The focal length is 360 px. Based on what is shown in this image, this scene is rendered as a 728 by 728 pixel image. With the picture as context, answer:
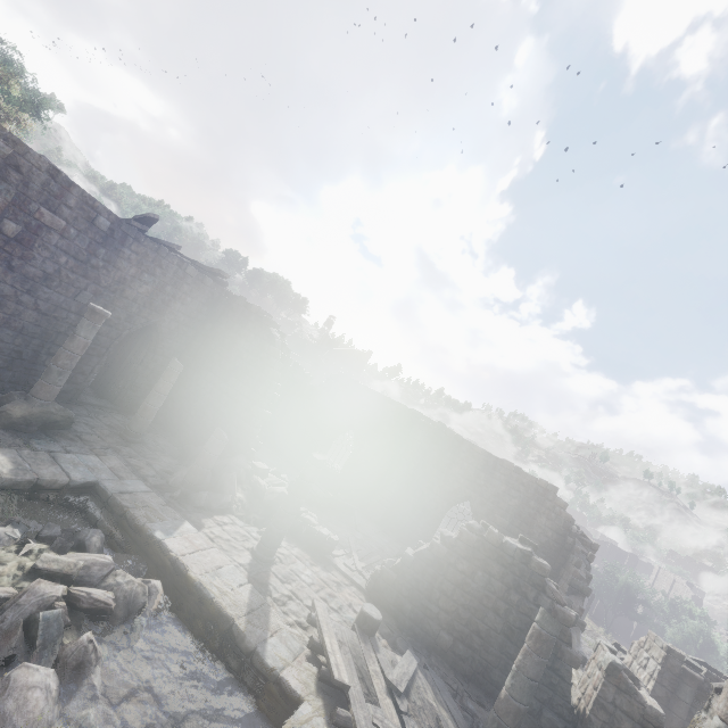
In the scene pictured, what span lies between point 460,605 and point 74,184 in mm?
17506

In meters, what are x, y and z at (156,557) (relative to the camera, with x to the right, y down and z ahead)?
(-4.60, 4.30, 8.06)

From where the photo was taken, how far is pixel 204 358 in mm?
17062

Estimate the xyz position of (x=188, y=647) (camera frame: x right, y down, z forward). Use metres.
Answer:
(-3.27, 5.28, 6.78)

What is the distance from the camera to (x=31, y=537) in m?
7.04

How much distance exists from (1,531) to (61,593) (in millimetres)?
1880

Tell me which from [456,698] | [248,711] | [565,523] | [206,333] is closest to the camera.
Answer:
[248,711]

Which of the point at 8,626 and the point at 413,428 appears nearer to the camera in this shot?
the point at 8,626

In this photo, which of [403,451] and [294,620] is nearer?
[294,620]

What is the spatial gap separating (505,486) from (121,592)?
61.1ft

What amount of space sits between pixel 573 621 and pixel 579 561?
7.42 metres

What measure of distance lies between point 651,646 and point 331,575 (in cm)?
1588

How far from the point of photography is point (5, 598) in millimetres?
5344

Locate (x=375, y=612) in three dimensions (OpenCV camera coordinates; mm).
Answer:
(305, 6337, 9281)

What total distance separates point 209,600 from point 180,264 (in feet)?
41.9

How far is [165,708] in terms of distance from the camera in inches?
218

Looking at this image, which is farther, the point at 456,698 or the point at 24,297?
the point at 24,297

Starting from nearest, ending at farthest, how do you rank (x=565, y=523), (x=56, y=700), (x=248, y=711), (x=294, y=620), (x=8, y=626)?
(x=56, y=700) < (x=8, y=626) < (x=248, y=711) < (x=294, y=620) < (x=565, y=523)

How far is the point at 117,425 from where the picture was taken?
14.0m

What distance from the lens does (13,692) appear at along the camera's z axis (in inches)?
178

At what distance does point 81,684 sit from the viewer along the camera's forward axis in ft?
16.9

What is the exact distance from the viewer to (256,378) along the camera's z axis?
15797 mm

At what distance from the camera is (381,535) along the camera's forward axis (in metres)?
19.5
